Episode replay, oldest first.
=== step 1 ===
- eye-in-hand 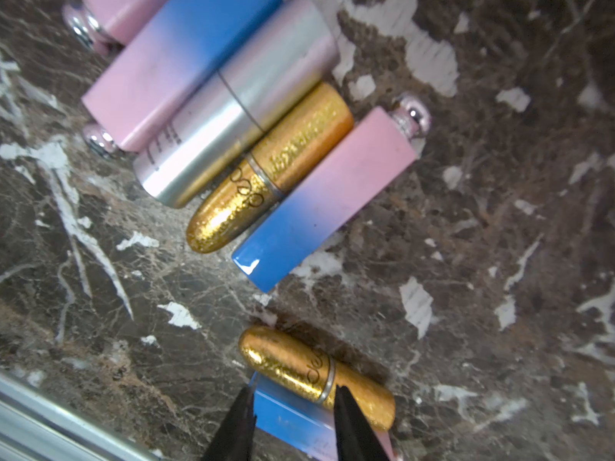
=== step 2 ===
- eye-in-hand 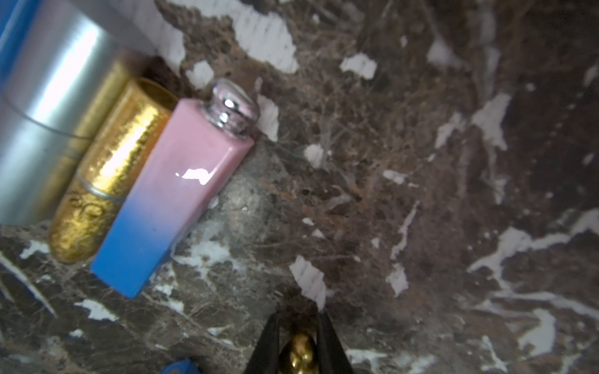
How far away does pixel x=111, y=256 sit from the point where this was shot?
The camera is separated from pixel x=111, y=256 by 73 millimetres.
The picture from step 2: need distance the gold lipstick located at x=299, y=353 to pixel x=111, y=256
The segment joining the gold lipstick located at x=299, y=353 and pixel x=111, y=256 has a length of 78 millimetres.
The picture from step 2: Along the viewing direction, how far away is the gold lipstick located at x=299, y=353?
The camera sees the gold lipstick located at x=299, y=353 at a depth of 85 millimetres.
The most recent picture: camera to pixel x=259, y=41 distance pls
The z-distance from the camera to pixel x=259, y=41 is 69 millimetres.
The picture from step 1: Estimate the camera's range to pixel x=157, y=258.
In camera coordinates, pixel x=157, y=258 has a depth of 115 millimetres.
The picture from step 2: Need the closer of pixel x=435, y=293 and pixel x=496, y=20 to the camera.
Of the two, pixel x=435, y=293 and pixel x=496, y=20, the one nearest the camera is pixel x=496, y=20.
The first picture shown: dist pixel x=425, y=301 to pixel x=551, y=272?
Taking depth into account, pixel x=425, y=301 and pixel x=551, y=272 are 51 millimetres apart.
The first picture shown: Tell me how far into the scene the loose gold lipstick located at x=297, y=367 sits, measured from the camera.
The image puts the loose gold lipstick located at x=297, y=367 at a depth of 108 millimetres.
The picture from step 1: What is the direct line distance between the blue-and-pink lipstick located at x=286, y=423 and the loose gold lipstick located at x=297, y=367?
The blue-and-pink lipstick located at x=286, y=423 and the loose gold lipstick located at x=297, y=367 sit about 26 millimetres from each other.
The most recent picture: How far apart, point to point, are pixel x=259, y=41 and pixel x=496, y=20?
From pixel x=259, y=41 to pixel x=496, y=20 it is 73 millimetres.
